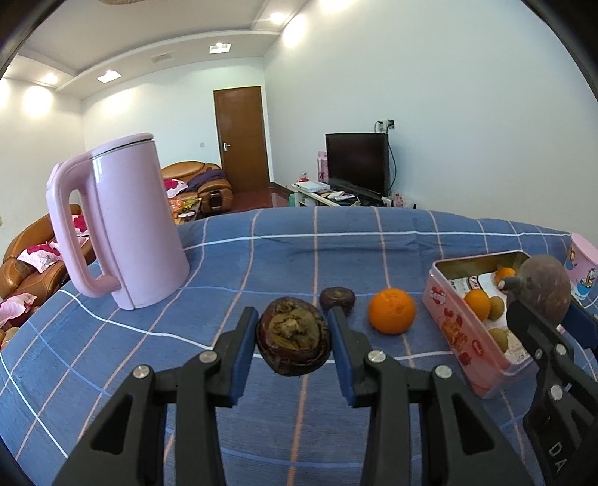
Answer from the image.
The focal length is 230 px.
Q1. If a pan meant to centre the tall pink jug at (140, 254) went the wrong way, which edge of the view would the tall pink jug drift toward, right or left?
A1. Left

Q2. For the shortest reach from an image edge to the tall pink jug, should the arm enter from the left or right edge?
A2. Left

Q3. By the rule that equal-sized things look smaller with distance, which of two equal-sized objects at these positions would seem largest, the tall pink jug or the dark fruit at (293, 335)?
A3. The dark fruit

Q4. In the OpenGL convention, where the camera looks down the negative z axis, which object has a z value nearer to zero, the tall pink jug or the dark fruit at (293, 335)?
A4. The dark fruit

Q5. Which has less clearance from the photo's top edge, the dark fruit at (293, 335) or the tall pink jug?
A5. The tall pink jug

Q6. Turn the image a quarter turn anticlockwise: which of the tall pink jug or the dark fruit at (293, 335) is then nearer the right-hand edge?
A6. The dark fruit

